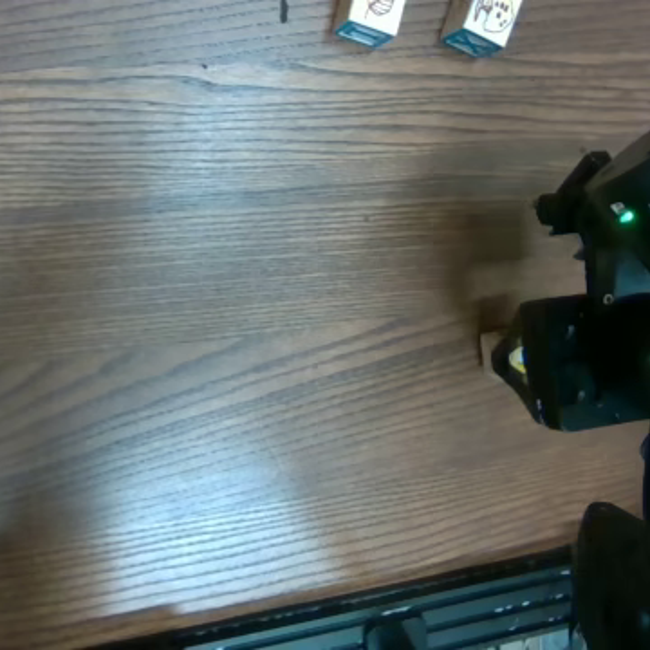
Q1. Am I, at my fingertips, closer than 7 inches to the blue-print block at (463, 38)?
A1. no

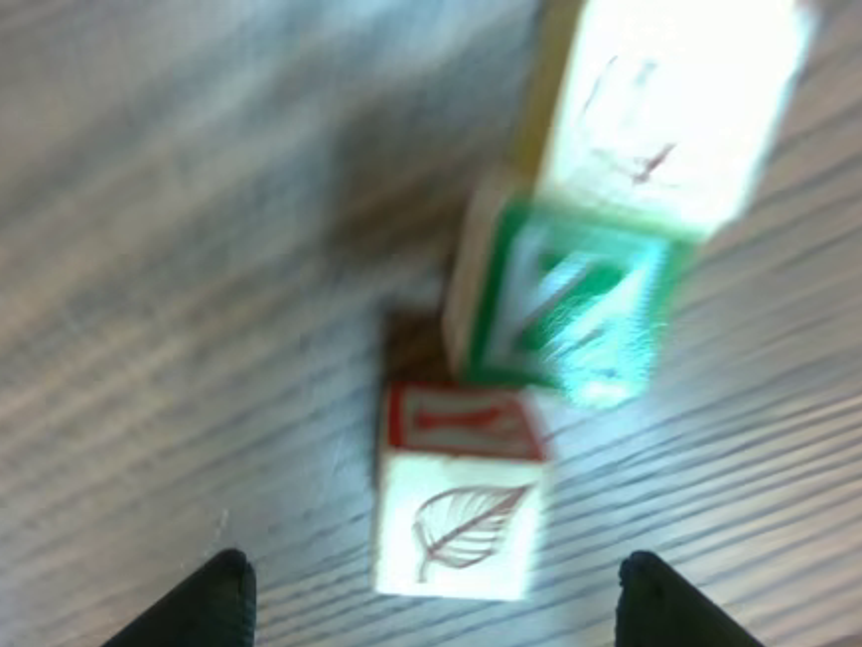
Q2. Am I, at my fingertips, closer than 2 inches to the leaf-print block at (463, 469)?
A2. yes

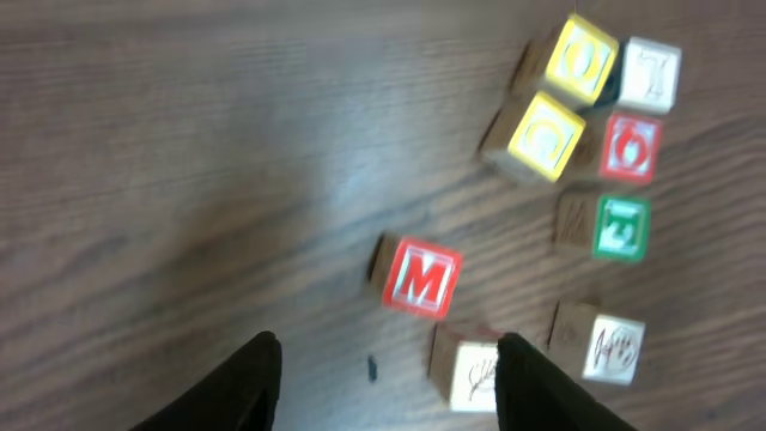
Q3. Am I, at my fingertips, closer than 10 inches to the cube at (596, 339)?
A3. yes

